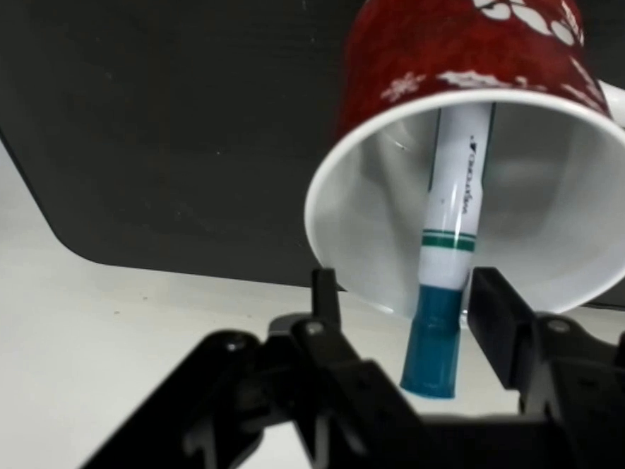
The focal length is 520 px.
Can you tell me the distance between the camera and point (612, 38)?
19.0 cm

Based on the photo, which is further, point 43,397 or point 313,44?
point 43,397

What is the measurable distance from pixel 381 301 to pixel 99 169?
0.584ft

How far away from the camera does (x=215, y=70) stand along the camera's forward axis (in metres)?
0.22

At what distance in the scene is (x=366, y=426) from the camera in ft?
0.28

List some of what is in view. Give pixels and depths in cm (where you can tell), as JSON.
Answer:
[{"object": "cup", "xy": [419, 50]}, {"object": "pen", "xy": [453, 213], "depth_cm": 15.3}]

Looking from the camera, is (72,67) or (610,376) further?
(72,67)

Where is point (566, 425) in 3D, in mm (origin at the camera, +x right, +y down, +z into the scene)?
(42, 31, 85)

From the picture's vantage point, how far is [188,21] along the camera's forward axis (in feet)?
0.68

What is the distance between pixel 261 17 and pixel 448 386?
151 millimetres

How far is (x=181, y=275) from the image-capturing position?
455mm

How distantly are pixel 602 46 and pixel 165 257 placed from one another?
245mm

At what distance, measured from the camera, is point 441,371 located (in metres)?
0.15

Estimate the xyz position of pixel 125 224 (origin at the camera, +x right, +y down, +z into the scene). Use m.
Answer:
(-0.108, -0.006, 0.298)

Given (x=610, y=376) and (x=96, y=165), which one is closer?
(x=610, y=376)

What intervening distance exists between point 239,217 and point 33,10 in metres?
0.13

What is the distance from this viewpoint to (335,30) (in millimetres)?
201

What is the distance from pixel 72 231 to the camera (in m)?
0.31
